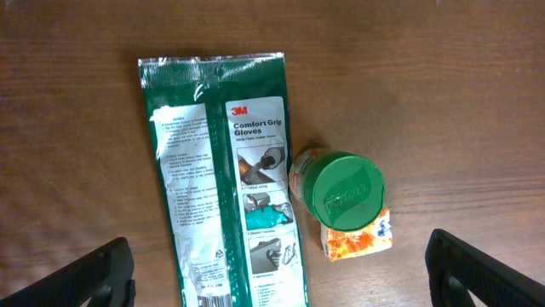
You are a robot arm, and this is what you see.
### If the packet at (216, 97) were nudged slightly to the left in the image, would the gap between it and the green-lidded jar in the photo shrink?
no

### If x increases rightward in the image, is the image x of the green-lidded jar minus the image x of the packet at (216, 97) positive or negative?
positive

